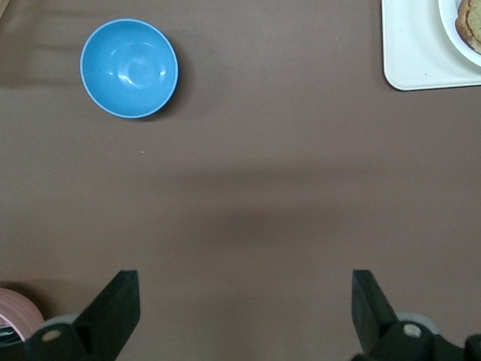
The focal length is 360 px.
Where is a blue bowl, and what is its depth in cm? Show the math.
Position in the image: (129, 62)
Opposite edges: (129, 19), (129, 118)
Size in pixels = 118 - 19 = 99 px
Real size ~ 13.6 cm
Distance from the camera = focal length * real size / size in pixels = 360 * 13.6 / 99 = 49.5 cm
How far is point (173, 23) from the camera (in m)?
0.535
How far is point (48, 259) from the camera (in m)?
0.585
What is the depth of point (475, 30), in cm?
50.3
